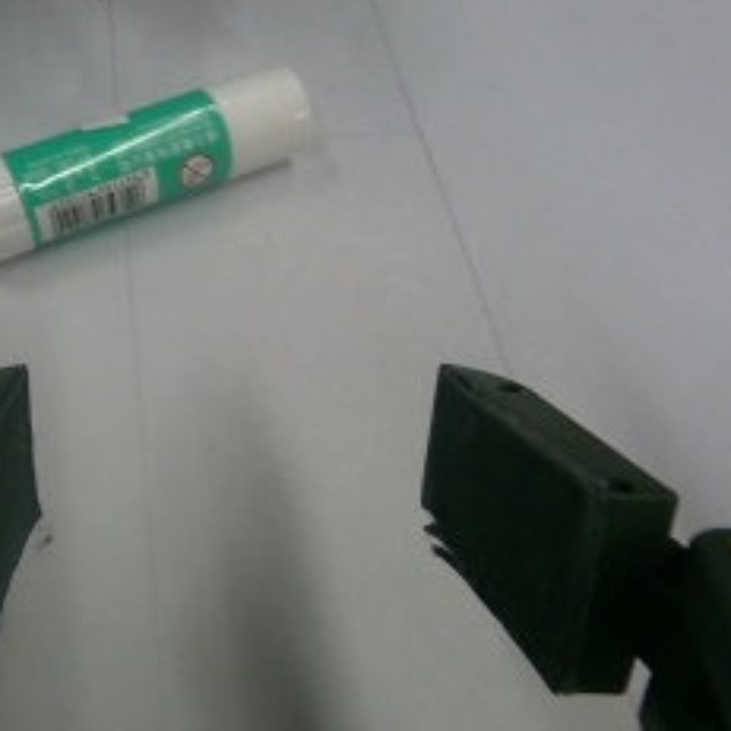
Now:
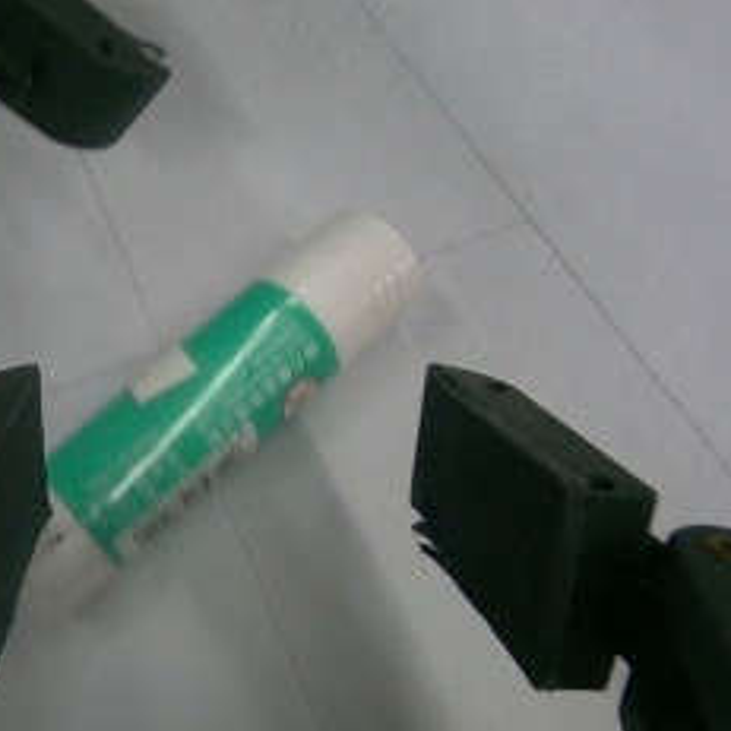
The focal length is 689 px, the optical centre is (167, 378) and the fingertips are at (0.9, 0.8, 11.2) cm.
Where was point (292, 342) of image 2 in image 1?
[200, 125]
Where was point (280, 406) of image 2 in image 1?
[178, 166]
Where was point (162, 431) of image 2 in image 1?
[92, 154]
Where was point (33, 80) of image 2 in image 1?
out of view
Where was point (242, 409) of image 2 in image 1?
[150, 156]
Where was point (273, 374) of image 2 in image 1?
[179, 140]
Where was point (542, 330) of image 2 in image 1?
[396, 200]
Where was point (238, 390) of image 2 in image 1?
[152, 142]
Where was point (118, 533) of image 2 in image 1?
[39, 204]
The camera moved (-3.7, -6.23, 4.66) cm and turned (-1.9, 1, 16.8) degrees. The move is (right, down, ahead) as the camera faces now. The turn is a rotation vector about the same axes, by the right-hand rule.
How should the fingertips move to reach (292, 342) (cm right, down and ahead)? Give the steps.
Same point in image 1: (200, 125)
Lens distortion: small
Corrected for the turn = (200, 125) rotated by (1.9, -1, -16.8) degrees = (110, 102)
Parallax in y = 102 - 342 = -240 px
Pixels from centre = 102 - 378 = -276 px
Depth = (focal length * move down - pixels from centre * move ahead) / parallax = (689 * (-6.23) - (-276) * 4.66) / (-240) = (-4292.47 - (-1286.16)) / (-240) = -3006.31 / (-240) = 12.5 cm
Right of the camera = (x - centre x) * depth / focal length = (292 - 167) * 12.5 / 689 = 2.3 cm
Down from the camera = (y - centre y) * depth / focal length = (342 - 378) * 12.5 / 689 = -0.7 cm
From the fingertips = (right, down, depth) - fingertips = (2.3, -0.7, 12.5) - (0.9, 0.8, 11.2) = (1.4, -1.5, 1.3) cm
Between the fingers? no
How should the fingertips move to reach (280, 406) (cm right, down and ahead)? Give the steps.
Same point in image 1: (178, 166)
Lens distortion: small
Corrected for the turn = (178, 166) rotated by (1.9, -1, -16.8) degrees = (100, 149)
Parallax in y = 149 - 406 = -257 px
Pixels from centre = 149 - 378 = -229 px
Depth = (focal length * move down - pixels from centre * move ahead) / parallax = (689 * (-6.23) - (-229) * 4.66) / (-257) = (-4292.47 - (-1067.14)) / (-257) = -3225.33 / (-257) = 12.5 cm
Right of the camera = (x - centre x) * depth / focal length = (280 - 167) * 12.5 / 689 = 2.1 cm
Down from the camera = (y - centre y) * depth / focal length = (406 - 378) * 12.5 / 689 = 0.5 cm
From the fingertips = (right, down, depth) - fingertips = (2.1, 0.5, 12.5) - (0.9, 0.8, 11.2) = (1.2, -0.3, 1.3) cm
Between the fingers? maybe
